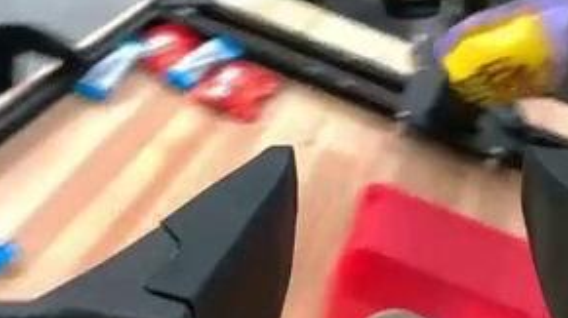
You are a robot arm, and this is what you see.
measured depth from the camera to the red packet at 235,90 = 67.1 centimeters
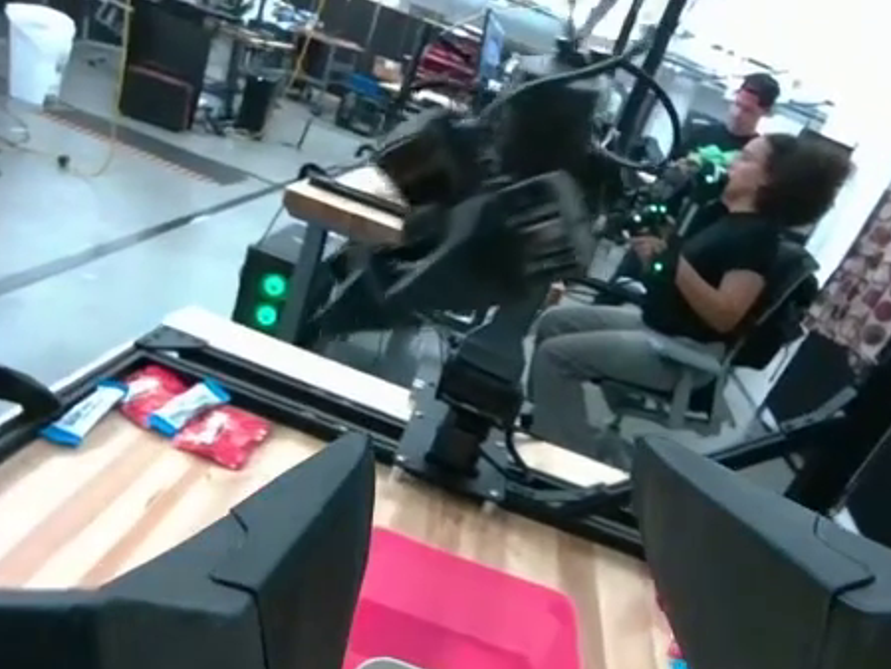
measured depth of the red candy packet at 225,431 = 65.8 centimeters
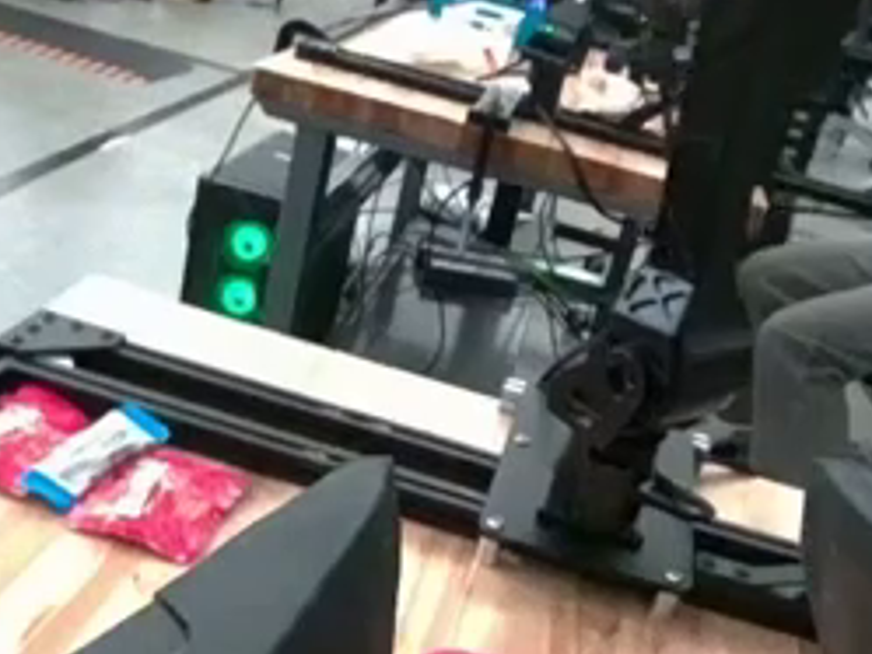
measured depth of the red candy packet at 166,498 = 62.5 centimeters
